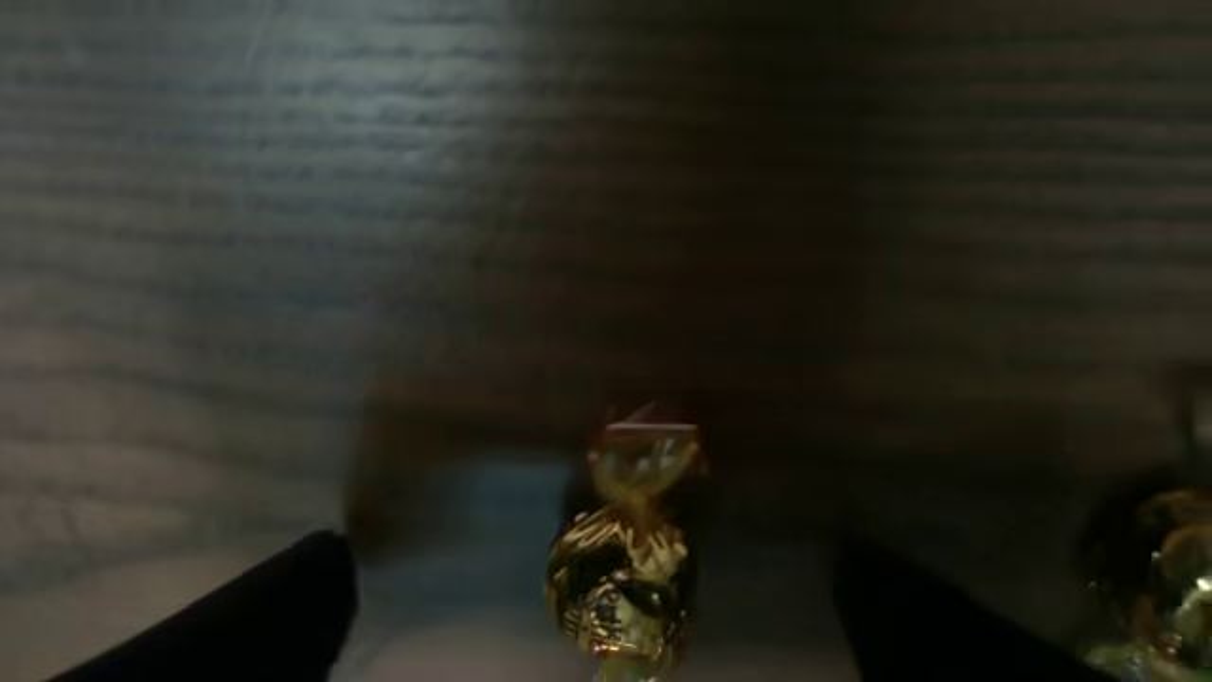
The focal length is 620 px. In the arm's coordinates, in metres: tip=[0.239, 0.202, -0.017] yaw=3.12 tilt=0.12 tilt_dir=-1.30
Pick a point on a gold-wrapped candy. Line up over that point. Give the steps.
Gold-wrapped candy: at (620, 567)
Spot straight below the gripper: (604, 537)
Gap right in the image ≈ 0.003 m
Gap up in the image ≈ 0.000 m
Image right, in the arm's axes = (cos(yaw), sin(yaw)) = (cos(3.12), sin(3.12)) = (-1.000, 0.022)
Image up, in the arm's axes = (-sin(yaw), cos(yaw)) = (-0.022, -1.000)
Move = gap right × image right + gap up × image up = 0.003 × (-1.000, 0.022) + 0.000 × (-0.022, -1.000) = (-0.003, 0.000) m
Target = tip + move = (0.239, 0.202) + (-0.003, 0.000) = (0.236, 0.202) m
Length of the move = √((-0.003)² + 0.000²) = 0.003 m
Lined up before moving (within 0.02 m)? 0.003 < 0.02, so yes
